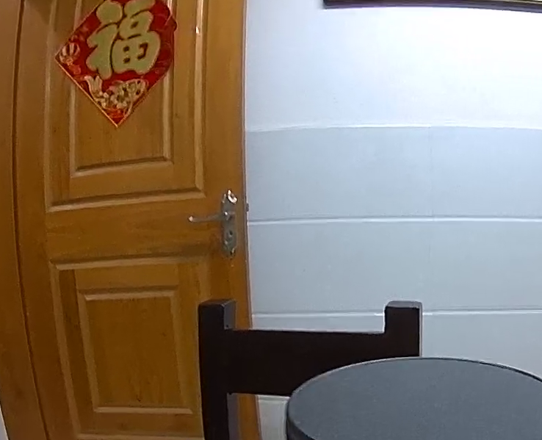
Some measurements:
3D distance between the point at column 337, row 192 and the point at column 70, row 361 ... 3.6 feet
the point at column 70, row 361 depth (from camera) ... 5.9 feet
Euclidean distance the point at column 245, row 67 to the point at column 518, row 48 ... 2.9 feet
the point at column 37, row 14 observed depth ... 5.8 feet
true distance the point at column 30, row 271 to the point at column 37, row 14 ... 3.0 feet
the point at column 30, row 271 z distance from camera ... 6.0 feet
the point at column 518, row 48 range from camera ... 5.2 feet
